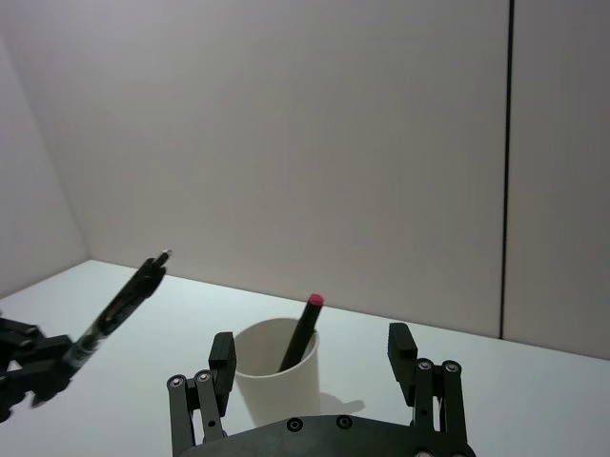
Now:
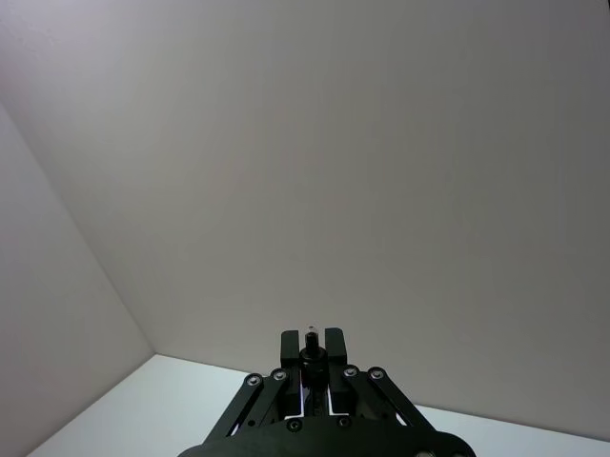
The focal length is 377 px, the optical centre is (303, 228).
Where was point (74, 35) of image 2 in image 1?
out of view
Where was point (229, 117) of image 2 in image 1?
[231, 33]
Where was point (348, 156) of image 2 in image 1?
[323, 89]
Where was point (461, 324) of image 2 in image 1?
[374, 238]
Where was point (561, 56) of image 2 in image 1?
[481, 49]
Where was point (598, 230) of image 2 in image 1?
[476, 175]
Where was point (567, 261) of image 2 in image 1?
[454, 195]
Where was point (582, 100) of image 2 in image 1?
[486, 82]
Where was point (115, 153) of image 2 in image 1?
[102, 39]
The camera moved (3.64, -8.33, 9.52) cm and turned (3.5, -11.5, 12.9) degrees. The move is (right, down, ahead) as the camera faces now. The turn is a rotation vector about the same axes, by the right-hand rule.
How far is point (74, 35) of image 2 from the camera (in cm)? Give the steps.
Same point in image 1: out of view, so can't triangulate
Depth by eye ≈ 48.4 cm
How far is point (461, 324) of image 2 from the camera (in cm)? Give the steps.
Same point in image 1: (374, 238)
Lens distortion: small
Without the rotation = (374, 238) rotated by (-3.5, 11.5, -12.9) degrees = (459, 236)
Shift in y = 236 - 324 = -88 px
Pixels from centre = 236 - 228 = 8 px
Depth = (focal length · move down - pixels from centre · move ahead) / shift = (377 · (-8.33) - 8 · 9.52) / (-88) = (-3140.41 - 76.16) / (-88) = -3216.57 / (-88) = 36.6 cm
